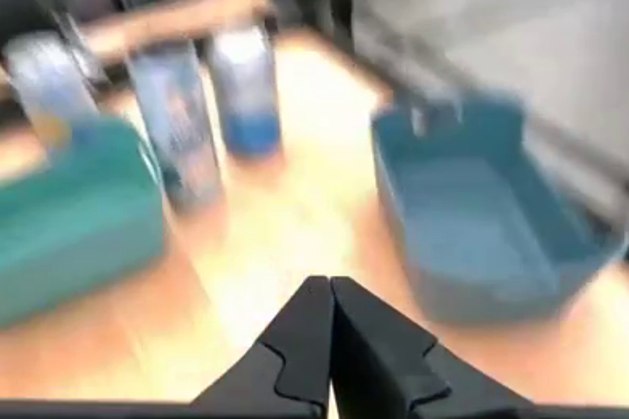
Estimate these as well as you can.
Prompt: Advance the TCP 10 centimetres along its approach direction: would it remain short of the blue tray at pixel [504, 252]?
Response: yes

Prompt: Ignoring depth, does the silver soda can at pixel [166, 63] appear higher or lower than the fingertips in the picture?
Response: higher

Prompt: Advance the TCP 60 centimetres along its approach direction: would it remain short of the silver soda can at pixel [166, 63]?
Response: no

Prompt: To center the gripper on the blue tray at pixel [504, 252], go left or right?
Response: right

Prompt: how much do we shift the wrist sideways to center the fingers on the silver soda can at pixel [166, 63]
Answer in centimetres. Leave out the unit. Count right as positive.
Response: -10.0

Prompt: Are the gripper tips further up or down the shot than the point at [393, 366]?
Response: up

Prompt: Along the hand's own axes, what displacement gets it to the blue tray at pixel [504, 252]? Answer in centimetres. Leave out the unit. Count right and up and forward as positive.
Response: (17.9, -13.7, 29.8)

